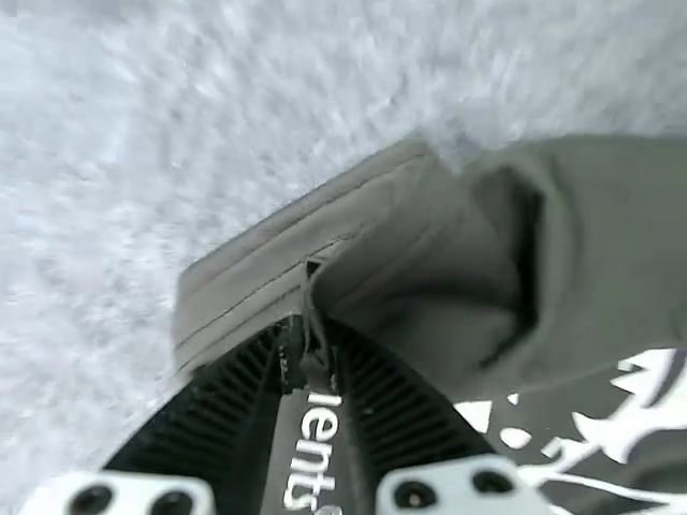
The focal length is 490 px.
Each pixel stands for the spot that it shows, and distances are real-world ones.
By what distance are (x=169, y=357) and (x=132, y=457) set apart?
0.101 m

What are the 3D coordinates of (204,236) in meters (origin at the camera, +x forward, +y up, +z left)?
(0.156, 0.005, 0.041)

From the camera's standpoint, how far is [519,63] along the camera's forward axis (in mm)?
134

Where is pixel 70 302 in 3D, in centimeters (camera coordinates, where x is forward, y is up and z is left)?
(16.7, -1.7, 8.9)

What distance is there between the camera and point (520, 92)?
0.137 metres

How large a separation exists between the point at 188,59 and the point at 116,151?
0.035m

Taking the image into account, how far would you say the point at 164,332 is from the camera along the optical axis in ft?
0.568

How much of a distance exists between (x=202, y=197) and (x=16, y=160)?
5.4 centimetres

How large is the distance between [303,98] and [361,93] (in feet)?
0.053

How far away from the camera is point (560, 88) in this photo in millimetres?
137

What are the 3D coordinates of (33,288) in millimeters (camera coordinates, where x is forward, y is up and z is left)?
(164, -12, 100)

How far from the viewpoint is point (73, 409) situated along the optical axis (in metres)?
0.189

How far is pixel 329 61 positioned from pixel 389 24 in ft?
0.060

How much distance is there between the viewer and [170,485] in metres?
0.073

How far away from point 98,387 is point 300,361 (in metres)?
0.108

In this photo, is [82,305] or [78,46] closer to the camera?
[78,46]

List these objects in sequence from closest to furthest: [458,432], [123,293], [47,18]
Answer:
[458,432], [47,18], [123,293]

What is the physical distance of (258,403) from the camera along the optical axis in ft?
0.313

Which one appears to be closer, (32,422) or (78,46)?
(78,46)

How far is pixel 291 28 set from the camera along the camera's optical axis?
0.128 metres

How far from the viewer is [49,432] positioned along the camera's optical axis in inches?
7.69

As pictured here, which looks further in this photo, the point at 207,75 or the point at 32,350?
the point at 32,350

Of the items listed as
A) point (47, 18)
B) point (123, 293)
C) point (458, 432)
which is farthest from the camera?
point (123, 293)
